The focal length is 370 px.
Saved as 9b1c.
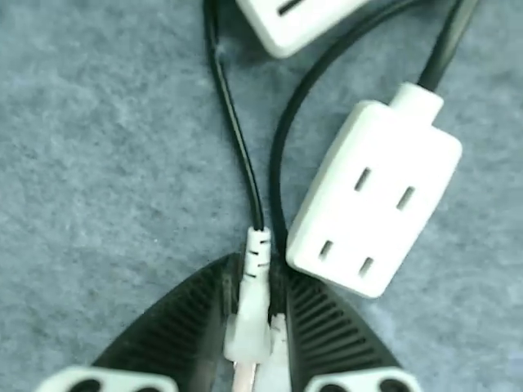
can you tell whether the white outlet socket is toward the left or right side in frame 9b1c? right
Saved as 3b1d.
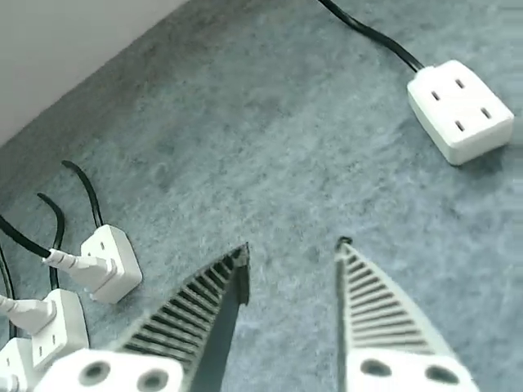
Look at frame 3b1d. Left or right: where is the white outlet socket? left
